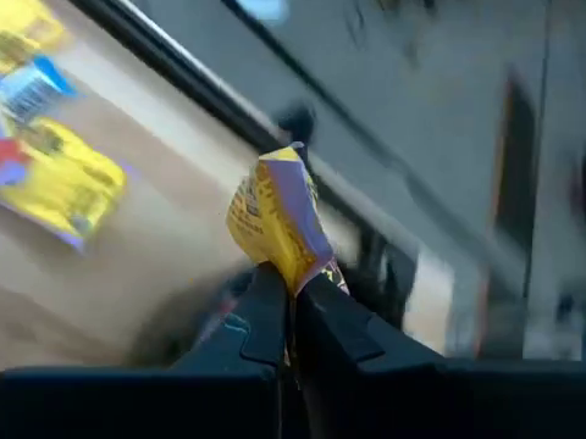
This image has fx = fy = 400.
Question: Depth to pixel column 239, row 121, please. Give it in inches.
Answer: around 14.7 in

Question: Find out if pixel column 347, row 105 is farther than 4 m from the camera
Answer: nope

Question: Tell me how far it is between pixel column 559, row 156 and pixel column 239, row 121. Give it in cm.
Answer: around 380.6 cm

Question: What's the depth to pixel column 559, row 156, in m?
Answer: around 3.432 m

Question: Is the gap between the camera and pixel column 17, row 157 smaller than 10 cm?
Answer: nope

